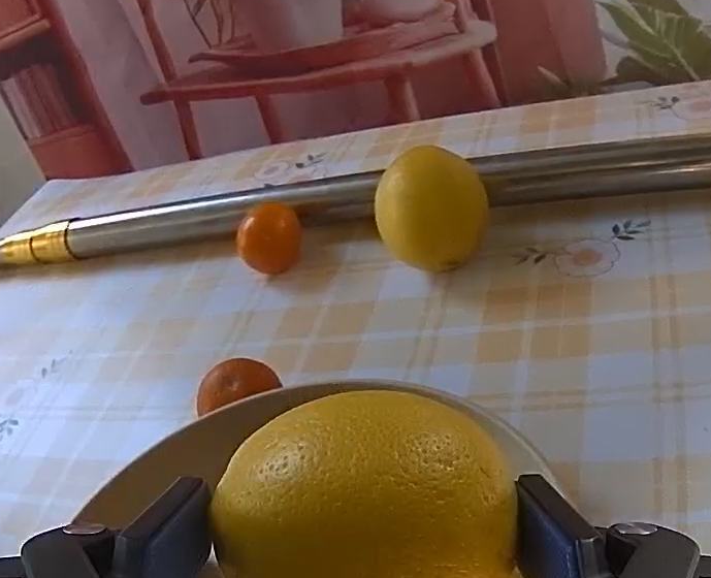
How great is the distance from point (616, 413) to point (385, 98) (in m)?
0.650

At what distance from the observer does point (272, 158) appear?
57.3 cm

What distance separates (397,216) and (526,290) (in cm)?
6.9

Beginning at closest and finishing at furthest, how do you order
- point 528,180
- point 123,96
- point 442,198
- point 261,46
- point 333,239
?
1. point 442,198
2. point 528,180
3. point 333,239
4. point 261,46
5. point 123,96

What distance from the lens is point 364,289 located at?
39.0cm

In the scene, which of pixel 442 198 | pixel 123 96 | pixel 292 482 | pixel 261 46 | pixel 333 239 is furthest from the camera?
pixel 123 96

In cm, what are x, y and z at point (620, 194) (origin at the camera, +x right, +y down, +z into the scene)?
(13.3, -4.8, 37.1)

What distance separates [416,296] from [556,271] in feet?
0.225

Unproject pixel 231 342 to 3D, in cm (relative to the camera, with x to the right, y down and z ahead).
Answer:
(-6.3, 2.7, 39.0)

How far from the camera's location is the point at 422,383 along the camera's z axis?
1.050 feet

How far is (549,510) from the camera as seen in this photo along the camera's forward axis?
11.2cm

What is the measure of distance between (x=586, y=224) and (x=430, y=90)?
0.504 metres

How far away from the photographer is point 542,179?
0.383 meters

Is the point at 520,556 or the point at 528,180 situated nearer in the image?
the point at 520,556

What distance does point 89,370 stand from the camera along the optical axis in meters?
0.414

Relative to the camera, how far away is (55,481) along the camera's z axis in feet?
1.134

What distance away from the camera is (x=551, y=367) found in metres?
0.303

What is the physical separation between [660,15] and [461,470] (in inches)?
27.96

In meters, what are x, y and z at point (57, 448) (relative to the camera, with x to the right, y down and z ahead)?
(-0.152, 0.080, 0.366)

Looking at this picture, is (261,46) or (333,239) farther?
(261,46)

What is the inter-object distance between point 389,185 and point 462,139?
150mm

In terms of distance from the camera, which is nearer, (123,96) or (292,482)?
(292,482)

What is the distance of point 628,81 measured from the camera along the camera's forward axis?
0.754 m
